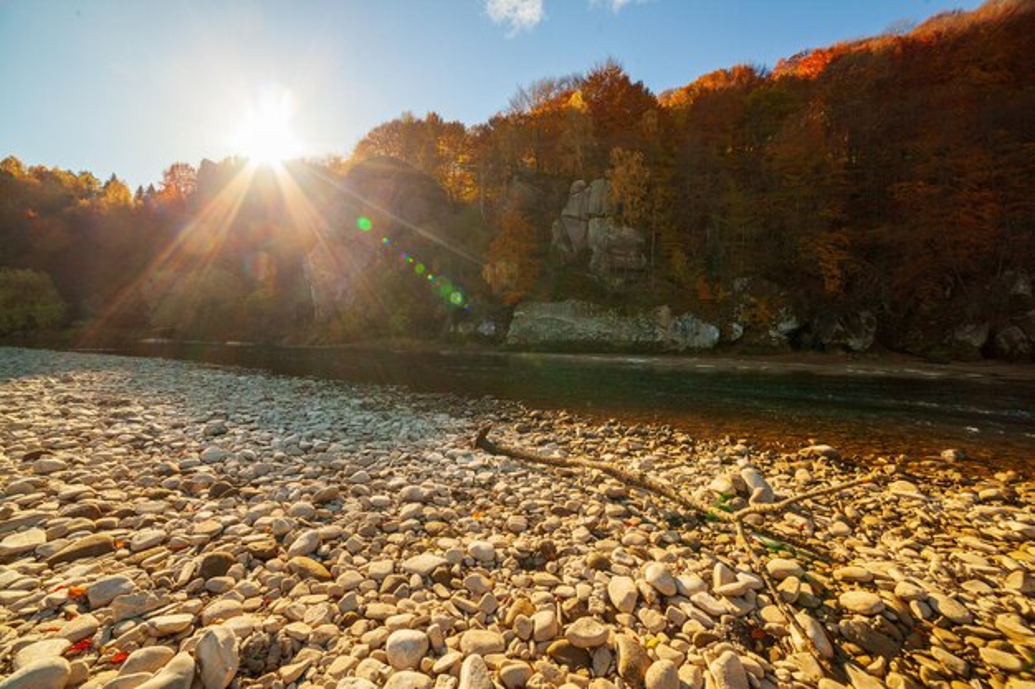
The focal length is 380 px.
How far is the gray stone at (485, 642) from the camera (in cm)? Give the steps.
Opposite edges: (459, 641), (505, 643)
True size: about 35.4 cm
Size in pixels = sqrt((505 - 459)^2 + (643 - 641)^2) = 46 px
Distance = focal length * true size / size in pixels = 380 * 35.4 / 46 = 292.4 cm
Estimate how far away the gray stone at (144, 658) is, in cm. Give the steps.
Opposite edges: (119, 673), (175, 652)
True size: about 39.1 cm
Size in pixels = sqrt((175 - 119)^2 + (673 - 652)^2) = 60 px
Distance = focal length * true size / size in pixels = 380 * 39.1 / 60 = 247.6 cm
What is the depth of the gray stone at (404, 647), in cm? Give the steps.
Opposite edges: (384, 649), (428, 649)
True size: about 32.1 cm
Size in pixels = 428 - 384 = 44 px
Distance = focal length * true size / size in pixels = 380 * 32.1 / 44 = 277.2 cm
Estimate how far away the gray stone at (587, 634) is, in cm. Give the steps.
Opposite edges: (564, 633), (609, 632)
True size: about 35.0 cm
Size in pixels = sqrt((609 - 564)^2 + (633 - 632)^2) = 45 px
Distance = focal length * true size / size in pixels = 380 * 35.0 / 45 = 295.6 cm
